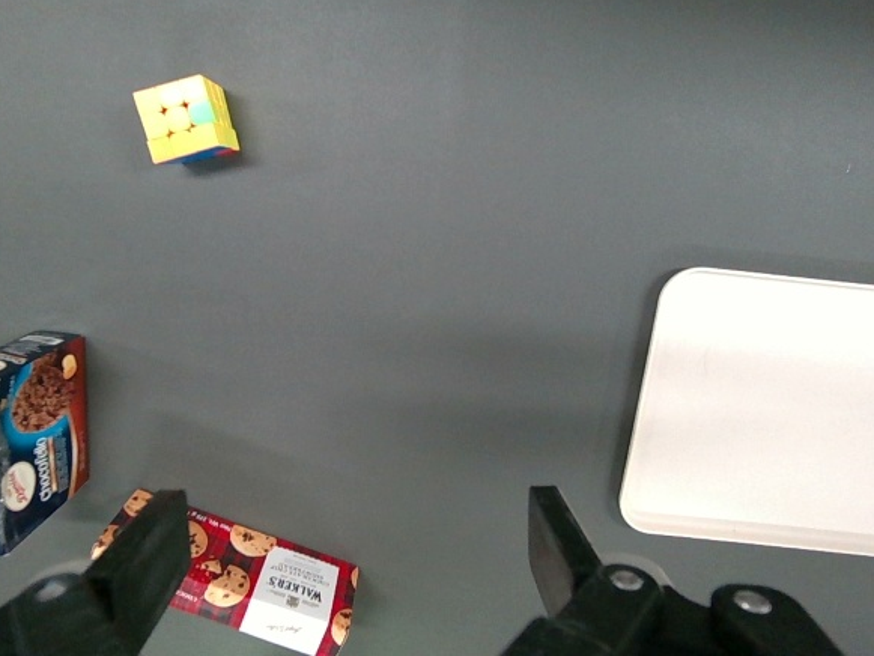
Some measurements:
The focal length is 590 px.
Q: If the end effector should aim straight at the red box at pixel (254, 577), what in-plane move is needed (m)?
A: 0.117 m to the left; 0.260 m down
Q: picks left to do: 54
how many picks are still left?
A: there are 54 picks left.
Q: Along the gripper's pointing direction, how far is the fingertip plane from the red box at pixel (254, 577) (m)?
A: about 0.335 m
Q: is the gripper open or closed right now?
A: the gripper is open.
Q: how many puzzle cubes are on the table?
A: there is one puzzle cube.
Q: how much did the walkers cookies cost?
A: can't tell from the photo
Q: Which way must you shift to be aligned with the blue box at pixel (15, 443): left or right?
A: left
